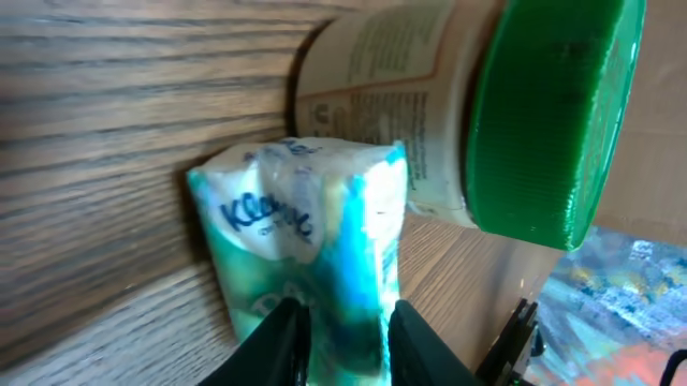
Question: If the photo were flipped vertically, which side would the green lid at 547,107 be on, right or left?
Answer: Right.

Question: Would it be false to say the small Kleenex tissue pack at 306,225 is to the right of the green lid at 547,107 from the camera's view?
Answer: Yes.

